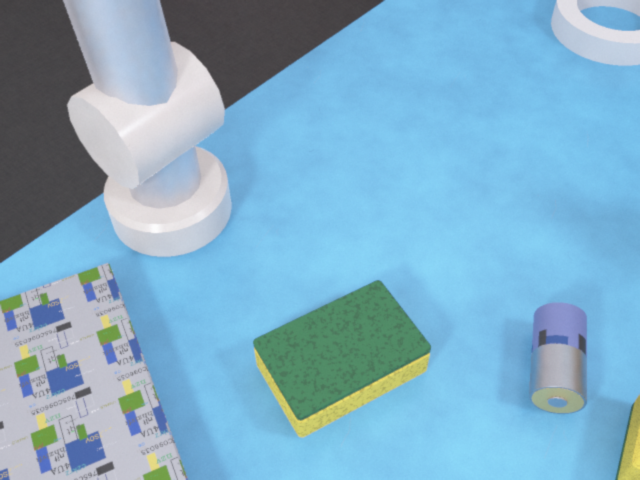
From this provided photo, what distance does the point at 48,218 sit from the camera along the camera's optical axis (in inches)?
62.18

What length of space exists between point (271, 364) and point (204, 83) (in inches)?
7.20

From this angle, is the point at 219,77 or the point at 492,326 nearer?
the point at 492,326

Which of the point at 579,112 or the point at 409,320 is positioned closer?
the point at 409,320

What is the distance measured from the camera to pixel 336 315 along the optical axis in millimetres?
464

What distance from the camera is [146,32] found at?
0.420 metres

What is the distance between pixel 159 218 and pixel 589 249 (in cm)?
30.8

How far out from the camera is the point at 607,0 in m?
0.720

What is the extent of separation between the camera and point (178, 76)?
1.519 feet

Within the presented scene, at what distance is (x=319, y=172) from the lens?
0.586 metres

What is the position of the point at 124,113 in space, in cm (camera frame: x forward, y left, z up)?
(44.2, 11.7, 7.6)

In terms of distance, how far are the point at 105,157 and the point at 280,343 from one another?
0.166 meters

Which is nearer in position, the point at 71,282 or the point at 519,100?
the point at 71,282

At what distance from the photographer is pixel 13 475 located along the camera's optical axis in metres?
0.406

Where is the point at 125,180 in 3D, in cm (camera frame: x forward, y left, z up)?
(47.9, 12.7, 3.9)

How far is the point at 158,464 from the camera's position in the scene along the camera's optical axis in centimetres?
40.9

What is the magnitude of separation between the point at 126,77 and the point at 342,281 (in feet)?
0.652
